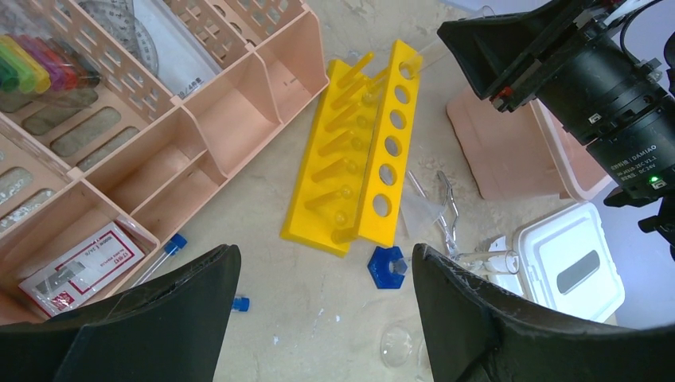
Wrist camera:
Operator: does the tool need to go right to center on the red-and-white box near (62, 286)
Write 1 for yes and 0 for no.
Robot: 0
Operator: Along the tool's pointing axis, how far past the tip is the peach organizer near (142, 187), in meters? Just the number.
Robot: 0.117
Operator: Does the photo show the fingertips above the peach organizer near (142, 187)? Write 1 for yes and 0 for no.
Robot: 0
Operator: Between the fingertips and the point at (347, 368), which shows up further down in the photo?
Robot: the point at (347, 368)
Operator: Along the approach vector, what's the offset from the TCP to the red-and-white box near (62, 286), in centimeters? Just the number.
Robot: 3.4
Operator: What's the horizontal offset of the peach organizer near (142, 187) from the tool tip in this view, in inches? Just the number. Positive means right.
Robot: -6.4
